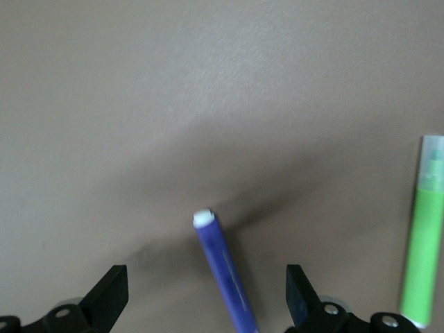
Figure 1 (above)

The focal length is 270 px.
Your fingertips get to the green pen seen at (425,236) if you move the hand 5.5 inches to the right, 0.7 inches up and 0.4 inches forward.
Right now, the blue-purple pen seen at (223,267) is 0.7 inches from the gripper tips.
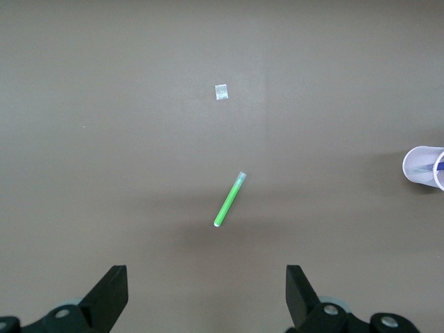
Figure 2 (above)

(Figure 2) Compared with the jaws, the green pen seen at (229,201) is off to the right.
